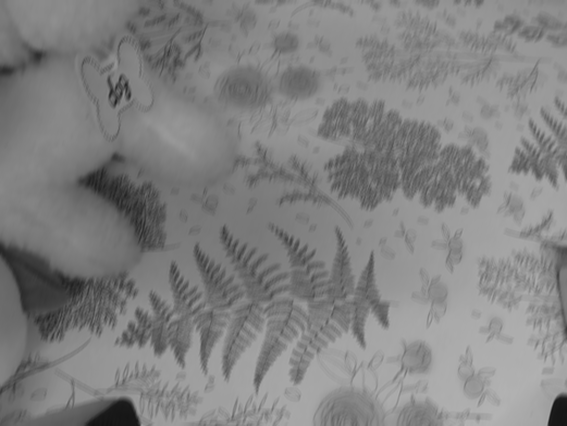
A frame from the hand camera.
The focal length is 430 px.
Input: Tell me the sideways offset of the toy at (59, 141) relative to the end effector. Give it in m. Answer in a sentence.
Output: With respect to the gripper tips, the lateral displacement of the toy at (59, 141) is 0.120 m left.
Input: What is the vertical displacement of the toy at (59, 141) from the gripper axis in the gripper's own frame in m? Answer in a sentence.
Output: The up/down offset of the toy at (59, 141) from the tool axis, in the gripper's own frame, is 0.040 m up.
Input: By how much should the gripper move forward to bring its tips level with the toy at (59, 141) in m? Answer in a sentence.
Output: The fingertips would draw even with the toy at (59, 141) after a forward move of 0.113 m.
